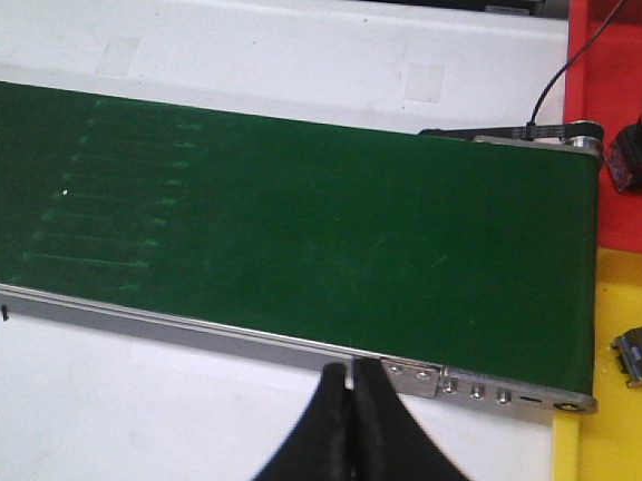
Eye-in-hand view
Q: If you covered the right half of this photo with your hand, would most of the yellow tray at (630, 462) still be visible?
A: no
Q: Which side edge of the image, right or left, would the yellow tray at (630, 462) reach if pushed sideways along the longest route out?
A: left
